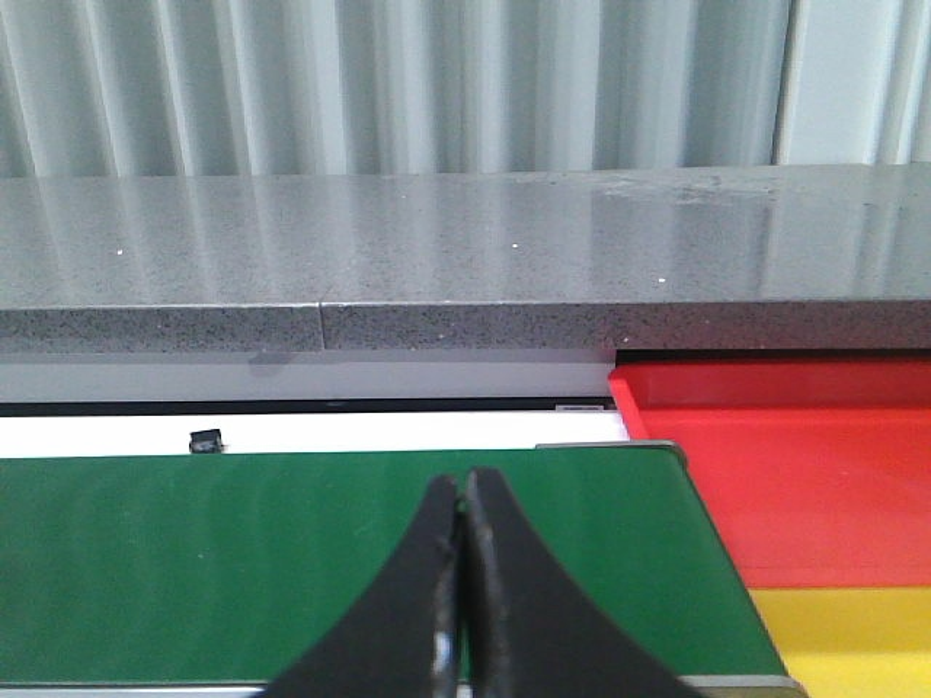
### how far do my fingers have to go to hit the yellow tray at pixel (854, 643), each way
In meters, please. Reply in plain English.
Travel 0.174 metres right, 0.177 metres down and 0.161 metres forward.

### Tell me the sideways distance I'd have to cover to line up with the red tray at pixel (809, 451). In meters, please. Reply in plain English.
My estimate is 0.231 metres right.

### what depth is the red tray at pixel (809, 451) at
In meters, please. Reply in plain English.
About 0.490 metres.

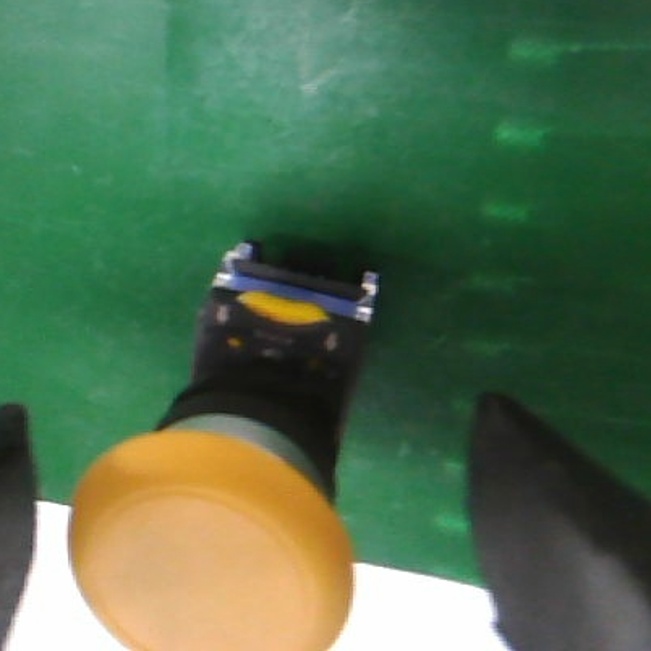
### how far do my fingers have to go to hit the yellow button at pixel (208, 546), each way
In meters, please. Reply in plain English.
Travel 0.008 metres left, 0.002 metres down and 0.015 metres back.

